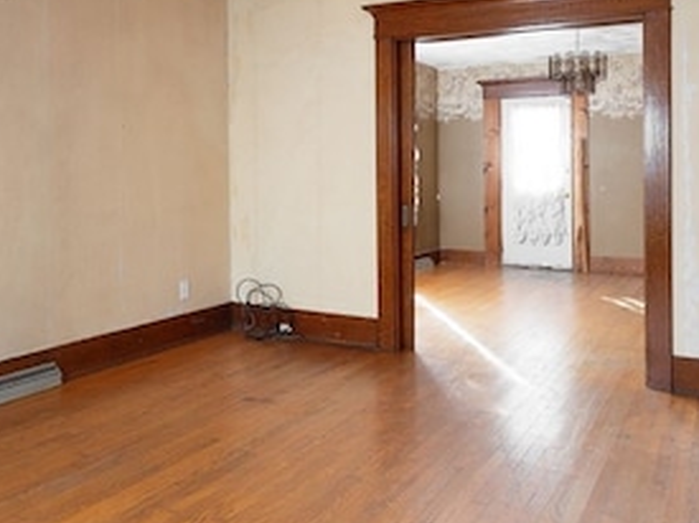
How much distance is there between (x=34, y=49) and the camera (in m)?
3.82

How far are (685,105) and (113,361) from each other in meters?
3.62

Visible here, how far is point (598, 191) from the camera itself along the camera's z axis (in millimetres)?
9246

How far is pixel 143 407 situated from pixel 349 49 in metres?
2.75

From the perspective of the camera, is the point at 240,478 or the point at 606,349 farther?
the point at 606,349

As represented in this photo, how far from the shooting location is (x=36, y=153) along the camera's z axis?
3.90 metres

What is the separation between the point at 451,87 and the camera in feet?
32.8

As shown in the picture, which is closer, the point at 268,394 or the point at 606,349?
the point at 268,394

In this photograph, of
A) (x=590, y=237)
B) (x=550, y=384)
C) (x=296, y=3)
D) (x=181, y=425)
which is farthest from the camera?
(x=590, y=237)

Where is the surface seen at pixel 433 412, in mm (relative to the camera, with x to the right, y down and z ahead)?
(404, 734, 3807)

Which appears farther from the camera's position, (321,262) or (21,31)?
(321,262)

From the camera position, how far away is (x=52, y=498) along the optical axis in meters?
2.75

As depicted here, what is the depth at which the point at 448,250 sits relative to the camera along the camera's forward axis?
10.2 metres

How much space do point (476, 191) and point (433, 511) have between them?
24.8 ft

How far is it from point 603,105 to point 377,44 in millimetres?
5166

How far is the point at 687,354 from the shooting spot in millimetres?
4194

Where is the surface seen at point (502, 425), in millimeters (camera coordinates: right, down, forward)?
(704, 752, 3627)

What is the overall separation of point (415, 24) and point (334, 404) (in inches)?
99.2

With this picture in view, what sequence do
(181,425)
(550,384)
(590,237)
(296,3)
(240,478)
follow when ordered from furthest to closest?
(590,237), (296,3), (550,384), (181,425), (240,478)

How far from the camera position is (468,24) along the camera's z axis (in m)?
4.60

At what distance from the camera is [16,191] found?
12.5 ft

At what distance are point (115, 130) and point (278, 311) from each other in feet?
5.94

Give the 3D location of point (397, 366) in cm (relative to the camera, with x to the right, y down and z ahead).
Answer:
(28, 63, 470)
